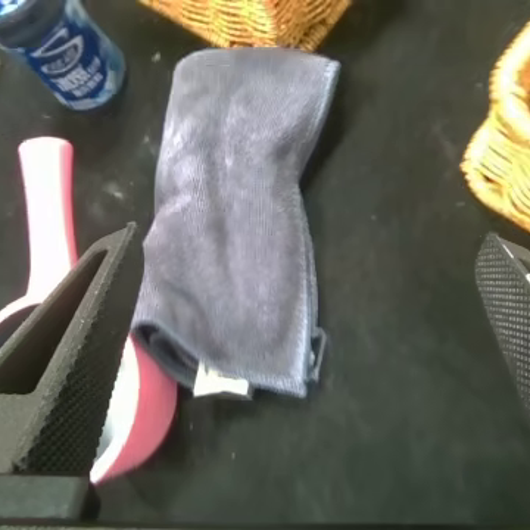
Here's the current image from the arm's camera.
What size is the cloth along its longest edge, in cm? 17.9 cm
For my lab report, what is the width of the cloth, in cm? 7.9 cm
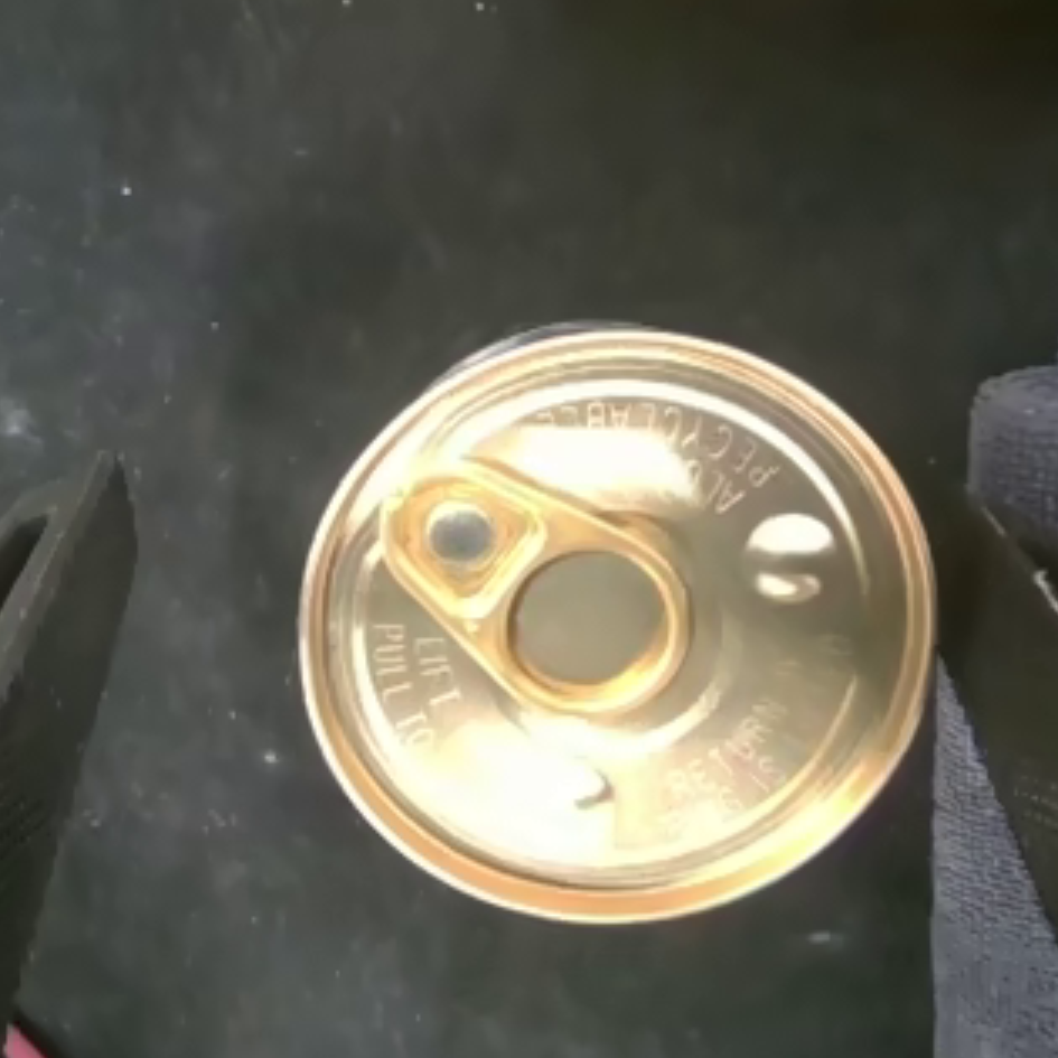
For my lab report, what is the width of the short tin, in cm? 6.5 cm
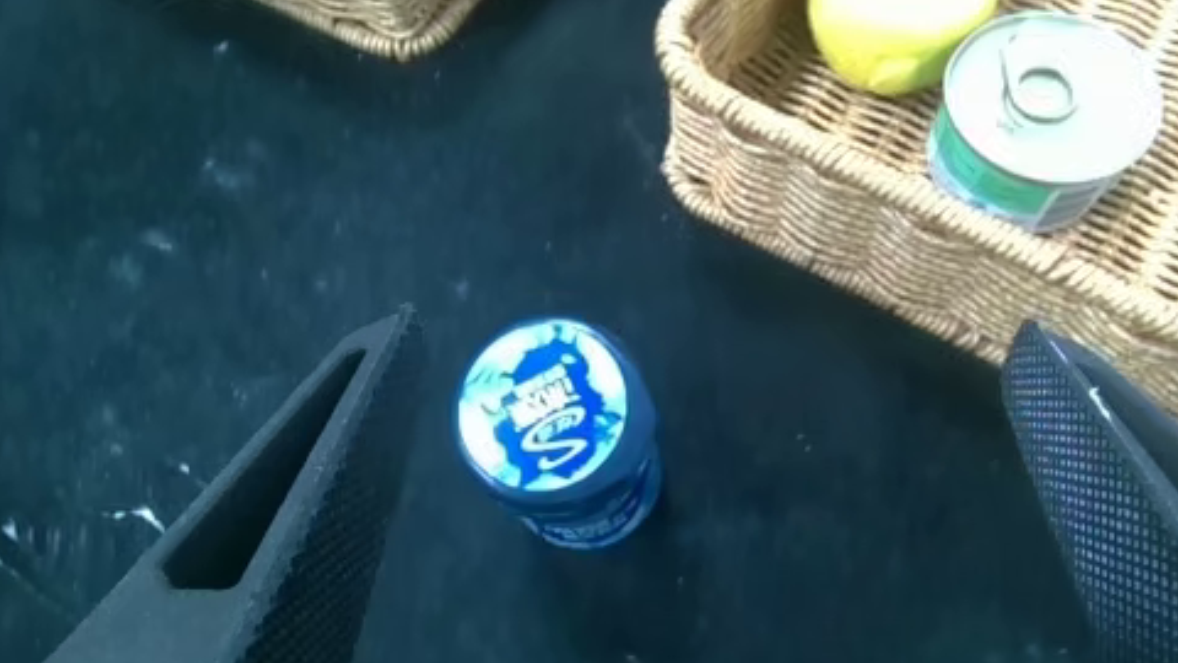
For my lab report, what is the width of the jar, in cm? 4.4 cm
